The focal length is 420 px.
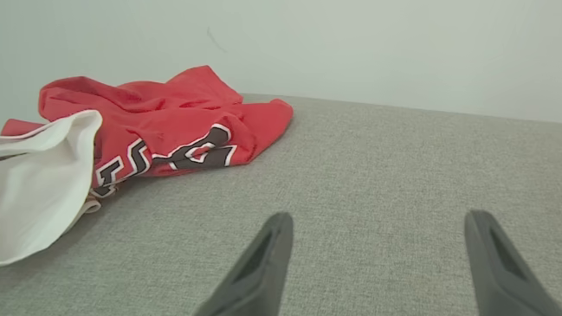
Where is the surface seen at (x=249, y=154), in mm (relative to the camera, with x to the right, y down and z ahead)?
(-23, -2, 349)

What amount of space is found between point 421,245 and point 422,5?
42.4 centimetres

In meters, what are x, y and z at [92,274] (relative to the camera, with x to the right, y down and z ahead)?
(-0.106, 0.067, 0.259)

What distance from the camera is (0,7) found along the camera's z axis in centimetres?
76.1

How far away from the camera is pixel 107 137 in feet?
1.043

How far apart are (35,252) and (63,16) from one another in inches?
21.64

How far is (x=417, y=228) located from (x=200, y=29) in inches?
20.40

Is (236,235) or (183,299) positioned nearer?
(183,299)

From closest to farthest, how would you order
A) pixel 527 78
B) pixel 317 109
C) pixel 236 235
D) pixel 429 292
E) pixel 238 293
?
pixel 238 293 → pixel 429 292 → pixel 236 235 → pixel 317 109 → pixel 527 78

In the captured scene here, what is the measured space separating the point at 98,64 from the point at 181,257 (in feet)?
1.891

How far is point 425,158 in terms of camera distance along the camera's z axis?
1.085 ft

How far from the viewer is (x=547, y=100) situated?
0.553 metres

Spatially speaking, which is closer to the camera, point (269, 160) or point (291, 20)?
point (269, 160)

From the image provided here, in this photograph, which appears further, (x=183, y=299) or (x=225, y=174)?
(x=225, y=174)

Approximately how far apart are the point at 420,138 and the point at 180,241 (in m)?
0.223

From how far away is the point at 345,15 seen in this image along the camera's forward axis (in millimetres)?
600

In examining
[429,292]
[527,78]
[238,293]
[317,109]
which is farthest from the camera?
[527,78]

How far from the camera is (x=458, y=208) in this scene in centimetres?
26.7

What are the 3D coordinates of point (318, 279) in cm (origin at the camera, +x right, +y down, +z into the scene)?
(2.0, 6.7, 23.0)

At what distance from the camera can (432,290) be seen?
21.2cm

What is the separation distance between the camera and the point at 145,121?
1.291 ft

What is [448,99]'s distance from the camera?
598 mm

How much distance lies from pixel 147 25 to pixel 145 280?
20.91 inches
